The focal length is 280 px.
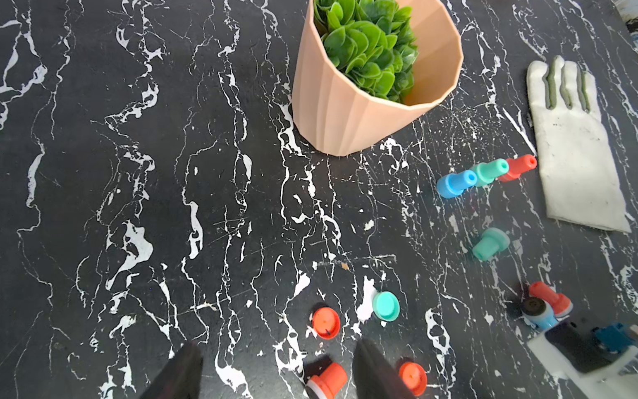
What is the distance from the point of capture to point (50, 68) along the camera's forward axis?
24.1cm

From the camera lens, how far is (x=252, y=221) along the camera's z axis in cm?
27.3

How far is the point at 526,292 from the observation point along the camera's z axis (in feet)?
1.194

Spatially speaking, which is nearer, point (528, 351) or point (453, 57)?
point (453, 57)

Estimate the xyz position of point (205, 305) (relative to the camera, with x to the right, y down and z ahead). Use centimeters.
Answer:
(-10.4, 9.0, 23.9)

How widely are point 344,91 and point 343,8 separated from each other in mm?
63

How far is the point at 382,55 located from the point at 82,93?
11.21 inches

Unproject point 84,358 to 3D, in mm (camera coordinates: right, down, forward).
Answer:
(-188, 120, 198)

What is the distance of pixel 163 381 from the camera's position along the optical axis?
69mm

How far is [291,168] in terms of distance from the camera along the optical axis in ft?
0.992

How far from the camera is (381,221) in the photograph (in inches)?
12.72

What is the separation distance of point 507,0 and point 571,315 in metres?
0.467

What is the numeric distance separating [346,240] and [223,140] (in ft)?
0.537

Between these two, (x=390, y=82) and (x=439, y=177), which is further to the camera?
(x=439, y=177)

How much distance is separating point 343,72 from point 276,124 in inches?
4.26

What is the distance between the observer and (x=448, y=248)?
344 millimetres

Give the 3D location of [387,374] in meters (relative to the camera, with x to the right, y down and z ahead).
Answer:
(0.017, 0.043, 0.077)

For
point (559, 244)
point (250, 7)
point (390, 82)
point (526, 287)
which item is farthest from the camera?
point (559, 244)

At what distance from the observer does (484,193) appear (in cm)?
38.4

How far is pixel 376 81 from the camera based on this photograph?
231 millimetres

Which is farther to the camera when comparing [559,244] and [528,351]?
[559,244]

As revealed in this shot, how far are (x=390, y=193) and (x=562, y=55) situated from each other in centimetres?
42.7

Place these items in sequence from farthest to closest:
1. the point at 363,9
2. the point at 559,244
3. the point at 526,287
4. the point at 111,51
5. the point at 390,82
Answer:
the point at 559,244 → the point at 526,287 → the point at 111,51 → the point at 390,82 → the point at 363,9
